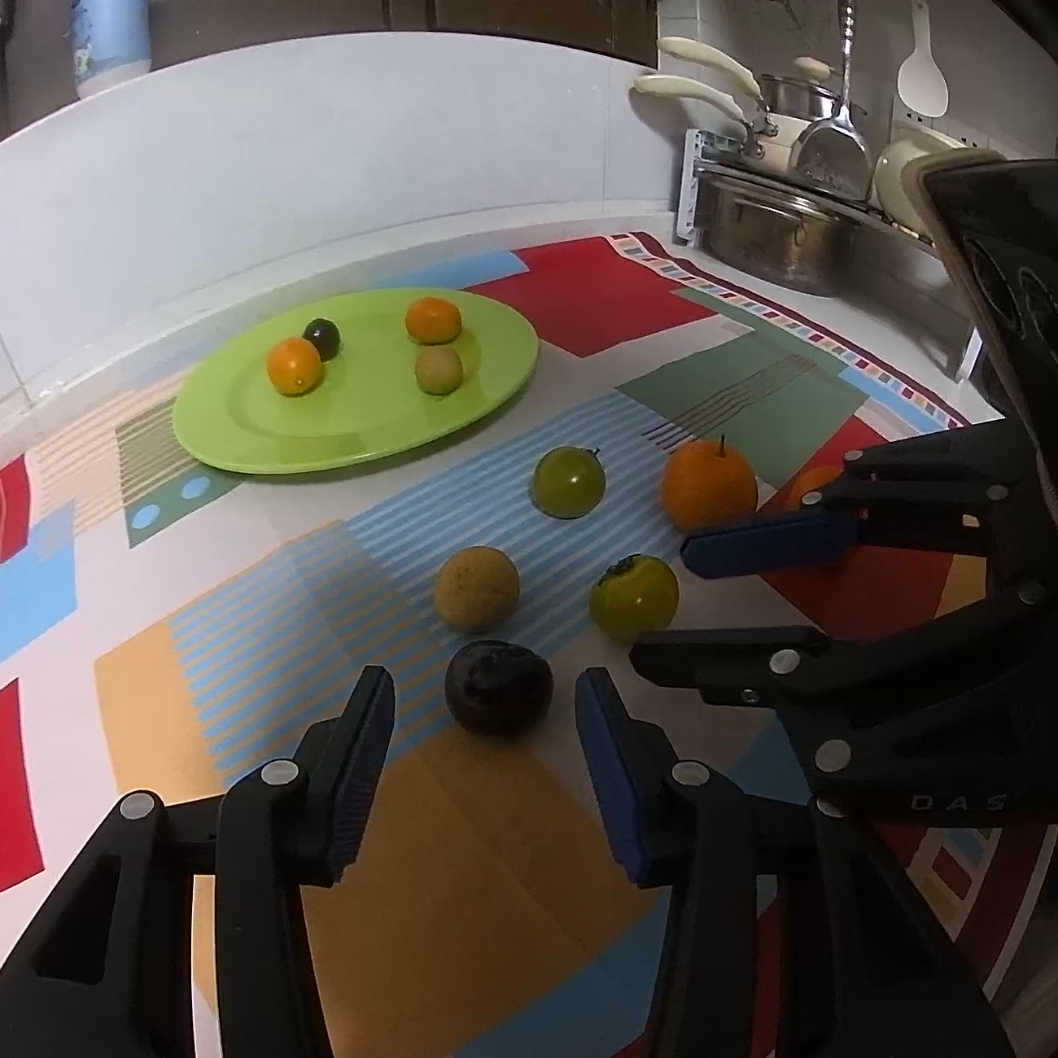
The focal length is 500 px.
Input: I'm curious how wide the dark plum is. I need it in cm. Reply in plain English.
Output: About 3.0 cm, judging by the image.
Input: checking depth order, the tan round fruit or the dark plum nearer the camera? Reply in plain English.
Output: the dark plum
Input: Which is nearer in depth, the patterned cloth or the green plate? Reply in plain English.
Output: The patterned cloth is nearer.
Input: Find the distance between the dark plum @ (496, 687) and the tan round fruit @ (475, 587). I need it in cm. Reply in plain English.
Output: 3.6 cm
